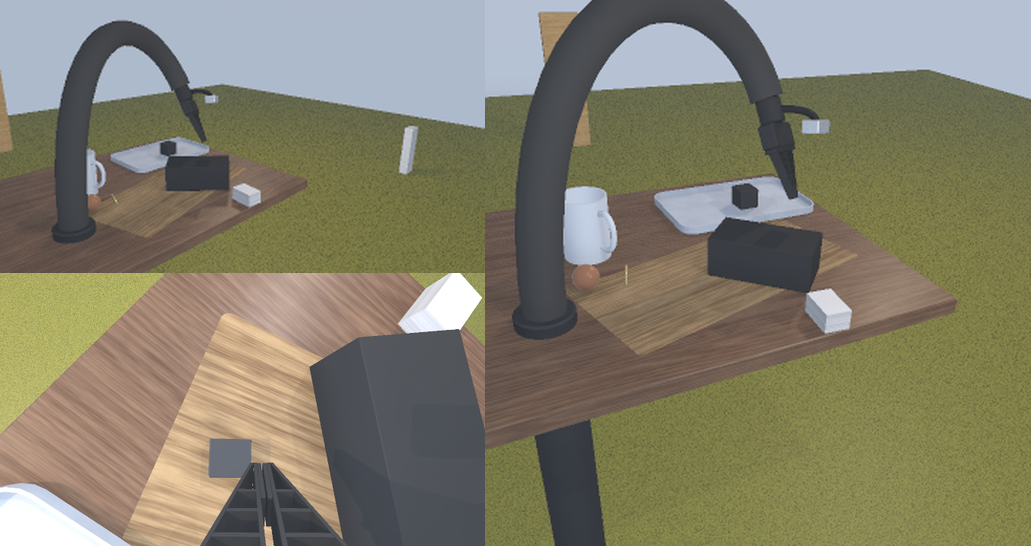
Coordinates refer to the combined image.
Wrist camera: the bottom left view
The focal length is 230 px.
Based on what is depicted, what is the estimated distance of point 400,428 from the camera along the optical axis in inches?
6.23

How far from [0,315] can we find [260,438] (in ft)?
3.598

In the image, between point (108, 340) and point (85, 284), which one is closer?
point (108, 340)

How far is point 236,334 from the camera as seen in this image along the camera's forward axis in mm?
217

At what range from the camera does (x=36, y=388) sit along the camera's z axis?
79.7 centimetres

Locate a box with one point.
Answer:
(403, 440)

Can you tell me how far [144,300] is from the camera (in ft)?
0.665

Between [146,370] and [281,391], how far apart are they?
0.399ft

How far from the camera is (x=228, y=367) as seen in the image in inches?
8.31

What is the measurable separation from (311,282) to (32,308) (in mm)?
1031

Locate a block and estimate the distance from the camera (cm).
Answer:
(229,457), 18.4 cm

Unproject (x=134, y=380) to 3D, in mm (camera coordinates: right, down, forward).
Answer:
(-90, -24, 193)

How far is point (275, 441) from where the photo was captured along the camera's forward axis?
21.2cm

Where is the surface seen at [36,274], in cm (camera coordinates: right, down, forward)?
(-74.8, -49.2, 83.9)

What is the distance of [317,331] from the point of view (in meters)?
0.236

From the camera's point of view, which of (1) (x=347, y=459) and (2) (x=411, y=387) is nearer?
(2) (x=411, y=387)

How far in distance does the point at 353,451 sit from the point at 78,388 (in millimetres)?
223

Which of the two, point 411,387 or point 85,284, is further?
point 85,284

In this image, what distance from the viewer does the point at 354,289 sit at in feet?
0.827
